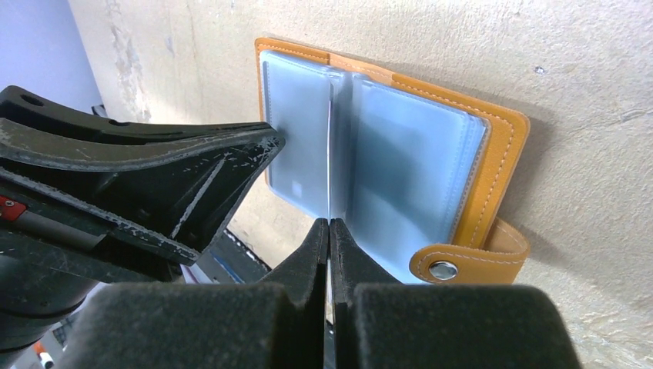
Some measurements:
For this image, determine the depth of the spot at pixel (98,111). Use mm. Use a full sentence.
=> In this image, the depth of the spot at pixel (98,111) is roughly 609 mm.
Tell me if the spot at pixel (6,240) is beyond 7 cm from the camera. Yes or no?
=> Yes.
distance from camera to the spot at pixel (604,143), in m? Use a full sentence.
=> From where the picture was taken, the spot at pixel (604,143) is about 0.103 m away.
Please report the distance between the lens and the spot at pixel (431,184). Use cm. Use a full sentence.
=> The estimated depth of the spot at pixel (431,184) from the camera is 13.6 cm.
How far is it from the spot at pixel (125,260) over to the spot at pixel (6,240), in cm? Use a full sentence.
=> The actual distance between the spot at pixel (125,260) and the spot at pixel (6,240) is close to 4.3 cm.
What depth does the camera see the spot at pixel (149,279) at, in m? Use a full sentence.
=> Measured from the camera, the spot at pixel (149,279) is 0.158 m away.
